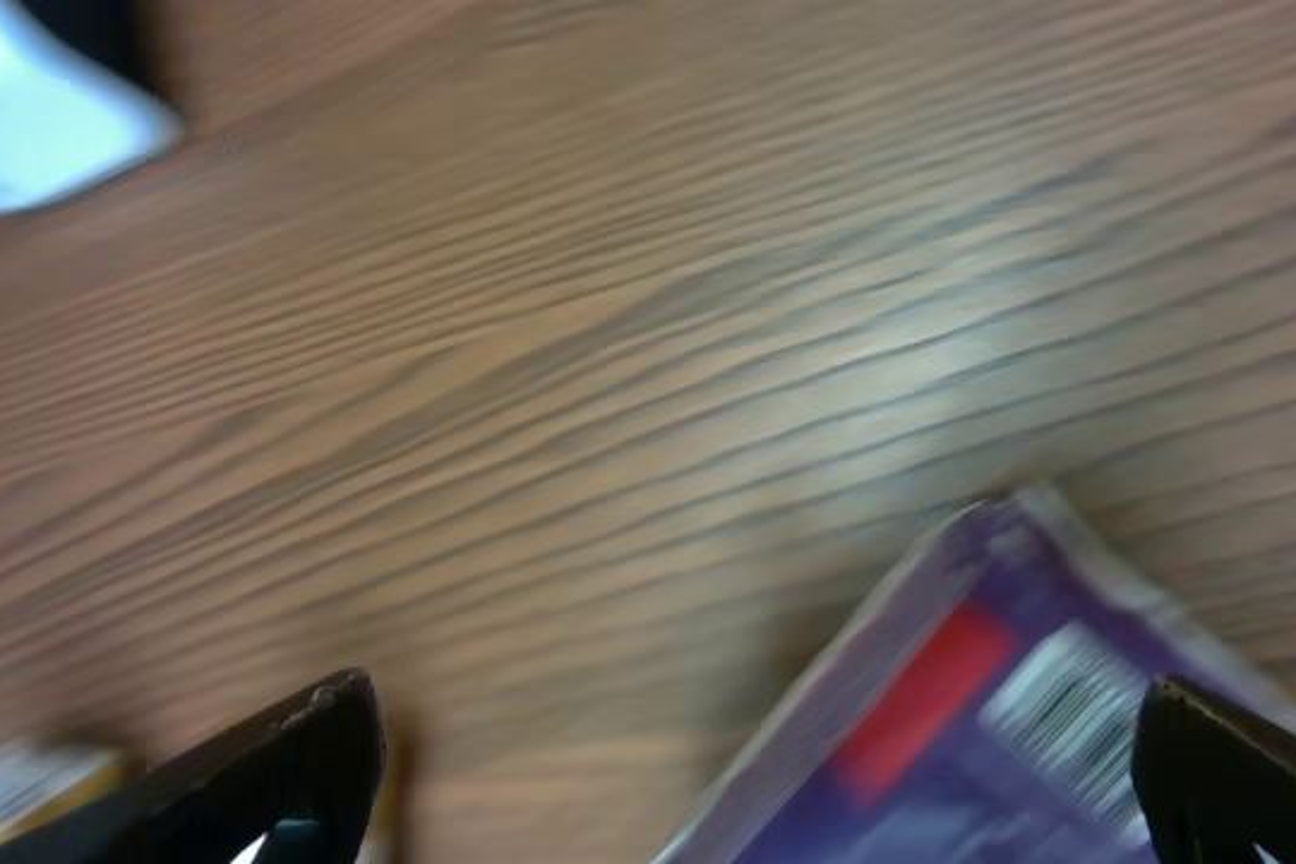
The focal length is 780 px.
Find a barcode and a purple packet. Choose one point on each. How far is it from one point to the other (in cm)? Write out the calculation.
Barcode: at (1062, 709), depth ≈ 18.4 cm
Purple packet: at (939, 752), depth ≈ 19.2 cm
Difference across the image ≈ 3.0 cm
Depth difference = 19.2 - 18.4 = 0.8 cm
Straight-line distance = √(difference across the image² + depth difference²) = √(3.0² + 0.8²) = 3.1 cm
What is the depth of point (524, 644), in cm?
22.2
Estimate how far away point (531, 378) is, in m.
0.22
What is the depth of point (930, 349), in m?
0.20
